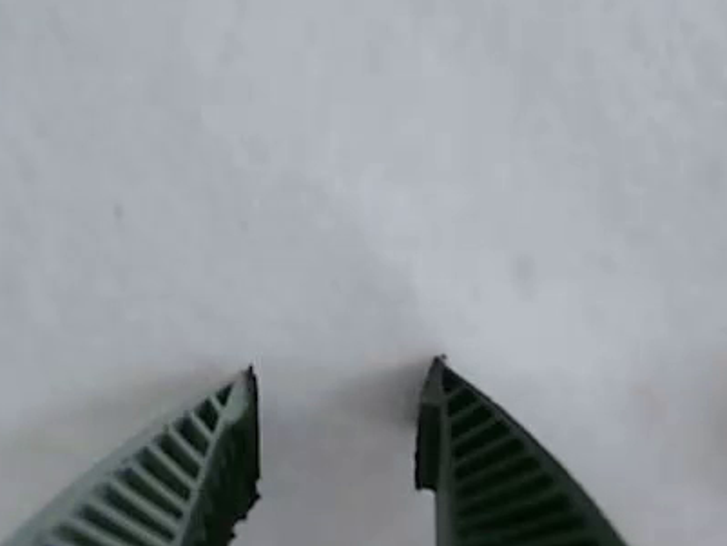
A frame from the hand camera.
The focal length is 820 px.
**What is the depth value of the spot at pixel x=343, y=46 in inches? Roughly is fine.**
5 inches

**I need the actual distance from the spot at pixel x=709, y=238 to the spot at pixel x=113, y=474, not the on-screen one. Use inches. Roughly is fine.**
4 inches

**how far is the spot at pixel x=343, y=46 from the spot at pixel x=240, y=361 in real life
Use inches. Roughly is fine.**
2 inches

